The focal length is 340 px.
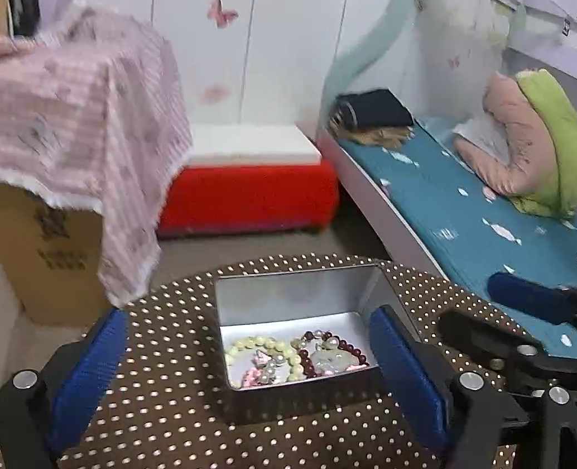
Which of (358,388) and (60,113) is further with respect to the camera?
(60,113)

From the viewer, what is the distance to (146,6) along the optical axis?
3.415 ft

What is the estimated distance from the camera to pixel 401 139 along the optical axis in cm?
145.9

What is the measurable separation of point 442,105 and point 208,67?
50.30 inches

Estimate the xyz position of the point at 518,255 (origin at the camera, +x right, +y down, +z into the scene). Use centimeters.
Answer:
(77.1, 7.8, 96.9)

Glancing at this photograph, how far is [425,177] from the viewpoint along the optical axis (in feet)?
4.168

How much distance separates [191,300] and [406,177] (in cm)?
110.0

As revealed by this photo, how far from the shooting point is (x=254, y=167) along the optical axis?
127.8 centimetres

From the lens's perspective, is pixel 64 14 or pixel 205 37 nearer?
pixel 64 14

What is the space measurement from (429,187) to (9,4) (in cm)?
158.6

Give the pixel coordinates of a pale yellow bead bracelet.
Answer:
(263,344)

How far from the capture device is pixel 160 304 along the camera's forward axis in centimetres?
30.5

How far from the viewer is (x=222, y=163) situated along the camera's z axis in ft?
4.095

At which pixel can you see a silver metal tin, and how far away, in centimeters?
(294, 291), 28.5 centimeters

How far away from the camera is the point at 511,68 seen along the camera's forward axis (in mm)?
1595

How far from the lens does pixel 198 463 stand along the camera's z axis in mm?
200

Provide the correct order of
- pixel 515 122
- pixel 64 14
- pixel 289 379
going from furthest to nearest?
pixel 515 122 > pixel 64 14 > pixel 289 379

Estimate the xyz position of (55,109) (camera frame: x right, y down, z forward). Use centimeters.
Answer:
(-45.7, -24.8, 53.8)

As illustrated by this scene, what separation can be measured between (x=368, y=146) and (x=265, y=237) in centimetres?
58.9

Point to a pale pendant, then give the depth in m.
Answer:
(328, 355), 0.283 m
